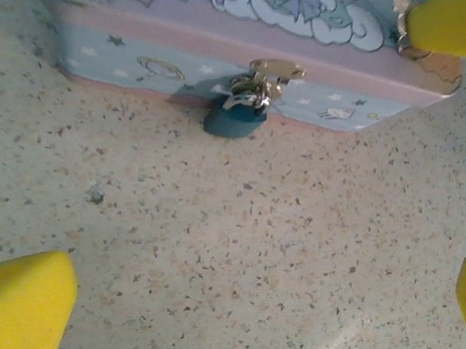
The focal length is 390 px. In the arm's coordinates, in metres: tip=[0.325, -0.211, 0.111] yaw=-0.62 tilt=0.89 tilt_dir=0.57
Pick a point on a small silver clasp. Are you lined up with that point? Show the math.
Small silver clasp: at (272, 75)
Going straight down, the gripper lands at: (179, 269)
Error right in the picture ≈ 0.019 m
Error up in the picture ≈ 0.074 m
Picture right, in the arm's axes = (cos(yaw), sin(yaw)) = (cos(-0.62), sin(-0.62)) = (0.814, -0.581)
Picture up, in the arm's axes = (-sin(yaw), cos(yaw)) = (0.581, 0.814)
Move = error right × picture right + error up × picture up = 0.019 × (0.814, -0.581) + 0.074 × (0.581, 0.814) = (0.058, 0.049) m
Goal = tip + move = (0.325, -0.211) + (0.058, 0.049) = (0.383, -0.162) m
Distance to move = √(0.058² + 0.049²) = 0.076 m
Lined up (within 0.02 m)? 0.076 ≥ 0.02, so no
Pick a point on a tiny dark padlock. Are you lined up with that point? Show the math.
Tiny dark padlock: at (237, 117)
Going straight down, the gripper lands at: (179, 269)
Error right in the picture ≈ 0.015 m
Error up in the picture ≈ 0.066 m
Picture right, in the arm's axes = (cos(yaw), sin(yaw)) = (cos(-0.62), sin(-0.62)) = (0.814, -0.581)
Picture up, in the arm's axes = (-sin(yaw), cos(yaw)) = (0.581, 0.814)
Move = error right × picture right + error up × picture up = 0.015 × (0.814, -0.581) + 0.066 × (0.581, 0.814) = (0.051, 0.045) m
Goal = tip + move = (0.325, -0.211) + (0.051, 0.045) = (0.376, -0.166) m
Distance to move = √(0.051² + 0.045²) = 0.068 m
Lined up (within 0.02 m)? 0.068 ≥ 0.02, so no
